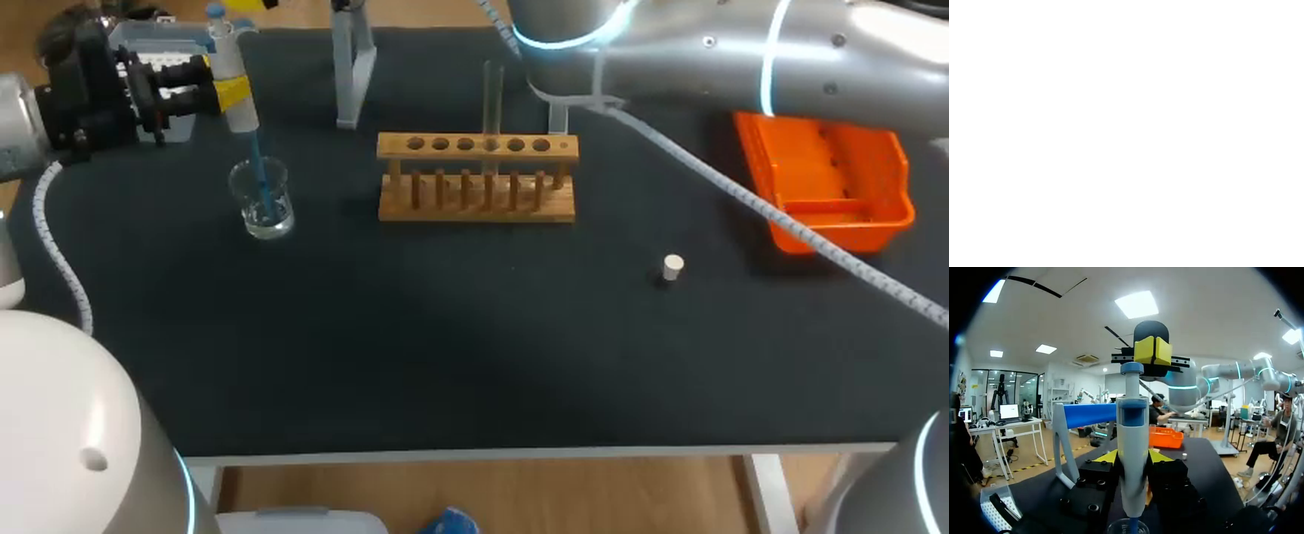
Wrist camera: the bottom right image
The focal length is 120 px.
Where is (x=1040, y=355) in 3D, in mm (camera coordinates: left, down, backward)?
(3249, -1802, -2917)

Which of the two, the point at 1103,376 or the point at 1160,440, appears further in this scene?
the point at 1103,376

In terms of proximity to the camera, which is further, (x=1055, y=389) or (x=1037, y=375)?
(x=1037, y=375)

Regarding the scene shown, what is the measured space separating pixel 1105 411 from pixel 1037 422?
4.962 ft

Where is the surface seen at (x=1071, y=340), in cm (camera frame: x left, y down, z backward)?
(163.7, -175.7, -249.8)

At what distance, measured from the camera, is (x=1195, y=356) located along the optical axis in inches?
132.50

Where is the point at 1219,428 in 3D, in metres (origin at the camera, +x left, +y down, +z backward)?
(-3.332, 0.846, -3.529)

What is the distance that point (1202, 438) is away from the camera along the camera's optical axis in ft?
2.608

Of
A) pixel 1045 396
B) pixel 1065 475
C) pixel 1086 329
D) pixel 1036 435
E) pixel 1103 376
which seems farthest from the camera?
pixel 1103 376

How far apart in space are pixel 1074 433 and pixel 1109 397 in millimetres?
1619

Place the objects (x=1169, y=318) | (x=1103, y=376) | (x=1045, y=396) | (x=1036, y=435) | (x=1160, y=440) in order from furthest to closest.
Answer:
(x=1103, y=376), (x=1045, y=396), (x=1036, y=435), (x=1169, y=318), (x=1160, y=440)

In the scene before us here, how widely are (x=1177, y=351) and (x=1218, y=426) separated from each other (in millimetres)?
3491

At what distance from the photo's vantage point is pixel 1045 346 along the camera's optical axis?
2.435 metres

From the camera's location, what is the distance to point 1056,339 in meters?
2.277

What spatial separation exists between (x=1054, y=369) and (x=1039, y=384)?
4.655 feet

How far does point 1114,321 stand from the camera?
6.314 feet

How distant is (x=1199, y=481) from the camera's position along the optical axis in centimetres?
31.3

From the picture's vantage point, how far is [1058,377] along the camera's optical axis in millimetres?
4139

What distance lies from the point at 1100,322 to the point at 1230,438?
15.181ft

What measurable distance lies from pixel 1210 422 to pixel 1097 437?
4420 millimetres

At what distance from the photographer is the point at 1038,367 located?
4016 mm

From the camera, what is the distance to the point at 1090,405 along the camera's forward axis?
36.8 cm

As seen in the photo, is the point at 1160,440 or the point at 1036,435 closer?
the point at 1160,440
